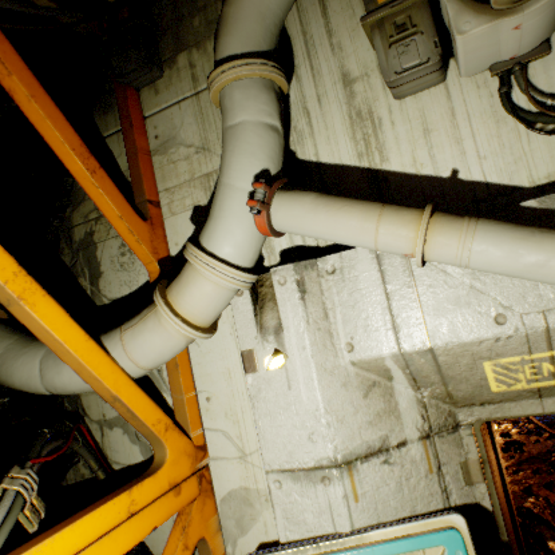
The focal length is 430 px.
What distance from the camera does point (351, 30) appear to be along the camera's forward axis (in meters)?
3.57

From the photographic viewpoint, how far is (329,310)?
3.37 m

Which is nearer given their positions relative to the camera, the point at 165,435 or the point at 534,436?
the point at 165,435

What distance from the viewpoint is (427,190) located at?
330cm

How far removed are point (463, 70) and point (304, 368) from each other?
254cm

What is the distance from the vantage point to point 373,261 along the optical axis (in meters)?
3.20

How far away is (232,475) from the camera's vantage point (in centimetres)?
414

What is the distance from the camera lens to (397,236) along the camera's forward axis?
2.82m

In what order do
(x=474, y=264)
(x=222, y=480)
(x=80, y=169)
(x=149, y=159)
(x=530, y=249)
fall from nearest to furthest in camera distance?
(x=530, y=249), (x=474, y=264), (x=80, y=169), (x=222, y=480), (x=149, y=159)

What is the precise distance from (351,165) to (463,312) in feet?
5.01

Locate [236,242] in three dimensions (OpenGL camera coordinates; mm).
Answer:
(-307, 271, -3322)

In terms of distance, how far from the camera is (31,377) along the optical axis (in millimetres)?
3844

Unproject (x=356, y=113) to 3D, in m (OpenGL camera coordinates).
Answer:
(0.68, 1.39, -3.55)

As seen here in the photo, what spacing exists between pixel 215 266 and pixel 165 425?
1.58 metres

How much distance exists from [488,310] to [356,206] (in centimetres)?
116

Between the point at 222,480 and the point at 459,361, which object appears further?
the point at 222,480

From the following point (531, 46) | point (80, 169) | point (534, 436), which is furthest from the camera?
point (534, 436)

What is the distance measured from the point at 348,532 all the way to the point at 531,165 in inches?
117

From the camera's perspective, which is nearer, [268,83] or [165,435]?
[268,83]

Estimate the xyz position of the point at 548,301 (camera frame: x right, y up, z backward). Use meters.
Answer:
(1.79, -0.16, -2.68)

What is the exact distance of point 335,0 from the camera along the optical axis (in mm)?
3628

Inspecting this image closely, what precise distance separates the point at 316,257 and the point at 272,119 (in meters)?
1.19

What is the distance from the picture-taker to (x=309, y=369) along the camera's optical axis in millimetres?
3306
